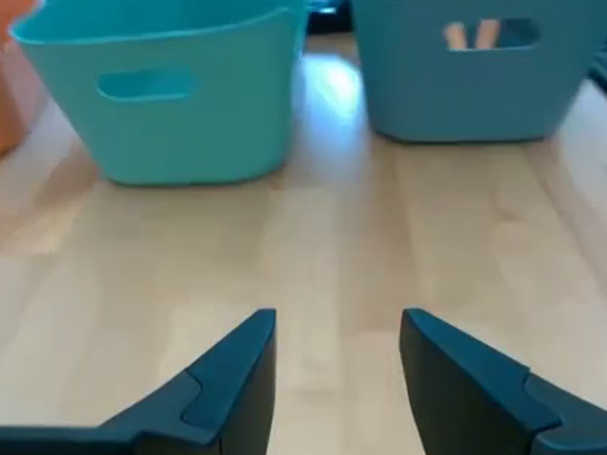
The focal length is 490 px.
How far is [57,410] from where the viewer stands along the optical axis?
241 millimetres

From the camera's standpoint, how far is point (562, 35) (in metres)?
0.317

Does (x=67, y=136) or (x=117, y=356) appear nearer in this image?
(x=117, y=356)

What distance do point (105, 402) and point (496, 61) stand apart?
315 mm

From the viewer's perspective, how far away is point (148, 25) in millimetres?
501

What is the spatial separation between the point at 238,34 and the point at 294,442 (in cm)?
22.3

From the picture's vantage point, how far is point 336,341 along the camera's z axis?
26.0 cm

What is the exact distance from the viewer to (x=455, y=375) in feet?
0.255

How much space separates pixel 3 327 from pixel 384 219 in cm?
24.5

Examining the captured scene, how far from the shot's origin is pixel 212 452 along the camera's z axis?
0.173ft

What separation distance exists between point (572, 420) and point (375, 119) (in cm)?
35.9

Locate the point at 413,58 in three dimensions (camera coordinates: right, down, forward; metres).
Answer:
(0.074, -0.114, 0.338)

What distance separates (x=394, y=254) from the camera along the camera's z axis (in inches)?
12.03

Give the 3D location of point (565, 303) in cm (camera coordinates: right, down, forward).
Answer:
(14.1, 4.1, 26.7)

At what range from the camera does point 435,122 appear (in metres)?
0.373

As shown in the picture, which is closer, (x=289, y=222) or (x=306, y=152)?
(x=289, y=222)

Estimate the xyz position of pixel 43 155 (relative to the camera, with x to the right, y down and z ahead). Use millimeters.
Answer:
(-233, -64, 436)

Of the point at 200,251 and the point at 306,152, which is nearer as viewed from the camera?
the point at 200,251

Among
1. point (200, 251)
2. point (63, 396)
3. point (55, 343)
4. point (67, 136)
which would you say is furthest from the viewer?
point (67, 136)

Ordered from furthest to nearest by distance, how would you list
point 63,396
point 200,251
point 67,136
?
point 67,136 → point 200,251 → point 63,396

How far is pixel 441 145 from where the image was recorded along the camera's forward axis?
394mm

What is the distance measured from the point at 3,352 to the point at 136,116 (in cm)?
16.4

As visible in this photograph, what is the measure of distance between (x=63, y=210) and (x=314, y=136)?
0.684 feet
